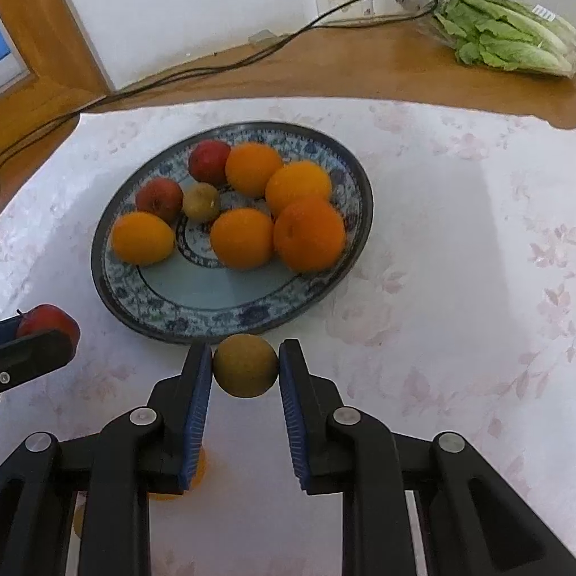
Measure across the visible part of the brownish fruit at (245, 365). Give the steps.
True span ≈ 2.3 cm
Edges: (245, 333), (245, 398)
Span in pixels = 398 − 333 = 65 px
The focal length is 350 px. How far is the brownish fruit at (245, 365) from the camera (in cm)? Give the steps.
Distance = focal length × true span / span in pixels = 350 × 2.3 / 65 = 12.4 cm
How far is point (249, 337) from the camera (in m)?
0.122
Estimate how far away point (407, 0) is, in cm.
38.9
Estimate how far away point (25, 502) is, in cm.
4.6
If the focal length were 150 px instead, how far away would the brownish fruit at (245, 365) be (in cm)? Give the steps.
Distance = focal length × true span / span in pixels = 150 × 2.3 / 65 = 5.3 cm
